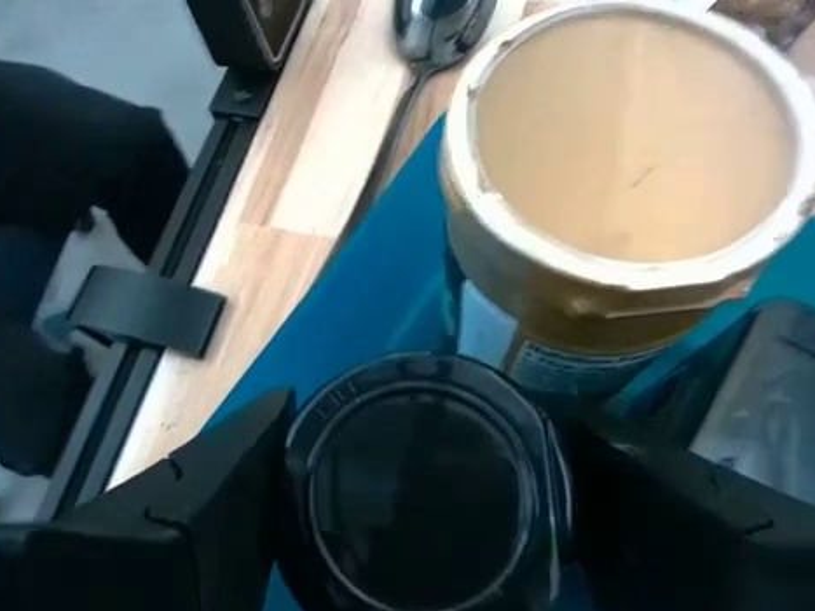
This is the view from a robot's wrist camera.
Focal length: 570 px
**Question:** Please state the horizontal and vertical adjustment that aligns the gripper's axis with the tan-lidded jar at [630, 149]. Report lengths in centimetres. Just the number. Use signs: + is right and down.
**Answer:** 3.1, -4.9

**Question:** Determine the left-right offset of the dark round pot at [419, 498] from the fingertips. Report lengths in centimetres. Just the number. Positive means right.
**Answer:** -0.3

